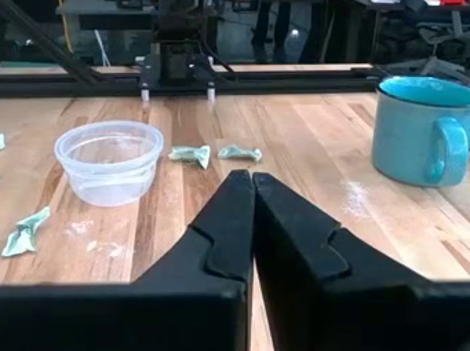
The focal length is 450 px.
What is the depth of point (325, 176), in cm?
49.7
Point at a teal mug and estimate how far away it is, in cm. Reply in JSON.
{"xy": [434, 138], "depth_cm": 44.5}
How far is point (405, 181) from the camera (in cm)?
48.1
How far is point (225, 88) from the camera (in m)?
0.753
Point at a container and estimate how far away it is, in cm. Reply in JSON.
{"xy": [106, 152], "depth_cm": 50.2}
